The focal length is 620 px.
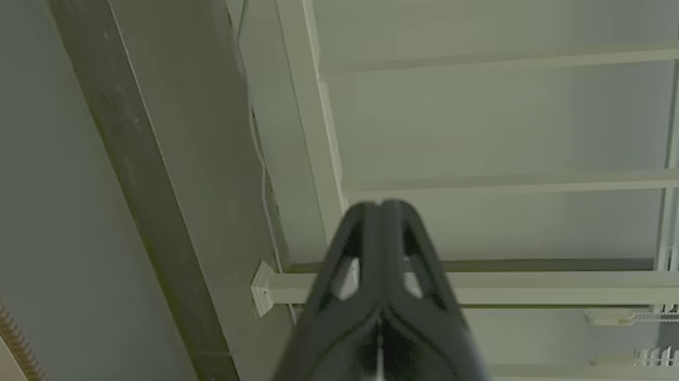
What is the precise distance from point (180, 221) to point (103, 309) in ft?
0.490

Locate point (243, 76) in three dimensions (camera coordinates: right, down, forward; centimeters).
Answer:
(-16.8, -19.9, 106.2)

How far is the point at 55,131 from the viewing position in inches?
27.50

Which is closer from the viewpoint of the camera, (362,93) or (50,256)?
(50,256)

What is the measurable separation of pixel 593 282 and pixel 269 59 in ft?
2.144

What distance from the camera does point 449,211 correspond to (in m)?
1.120

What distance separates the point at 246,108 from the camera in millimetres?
1066

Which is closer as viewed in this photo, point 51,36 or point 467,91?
point 51,36

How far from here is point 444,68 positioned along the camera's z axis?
2.612 feet

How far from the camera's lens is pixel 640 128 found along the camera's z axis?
1.005 m

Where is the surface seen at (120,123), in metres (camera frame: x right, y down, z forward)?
(-0.274, -0.085, 0.765)

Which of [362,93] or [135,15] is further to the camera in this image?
[362,93]

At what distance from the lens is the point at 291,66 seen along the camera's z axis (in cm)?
82.2

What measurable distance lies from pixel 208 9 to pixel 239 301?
18.46 inches

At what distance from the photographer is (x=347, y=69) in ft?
2.717

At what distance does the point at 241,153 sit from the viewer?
104.7cm

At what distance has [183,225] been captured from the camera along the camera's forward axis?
2.762 feet

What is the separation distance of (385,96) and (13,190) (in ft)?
2.004

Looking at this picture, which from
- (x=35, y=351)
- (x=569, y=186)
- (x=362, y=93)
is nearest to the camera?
(x=35, y=351)

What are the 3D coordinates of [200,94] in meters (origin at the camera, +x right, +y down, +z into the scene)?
(-0.206, -0.143, 0.903)

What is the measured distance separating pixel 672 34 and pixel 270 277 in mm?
777

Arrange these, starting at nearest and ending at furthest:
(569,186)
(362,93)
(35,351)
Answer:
1. (35,351)
2. (569,186)
3. (362,93)

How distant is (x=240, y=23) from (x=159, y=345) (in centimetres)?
52.7
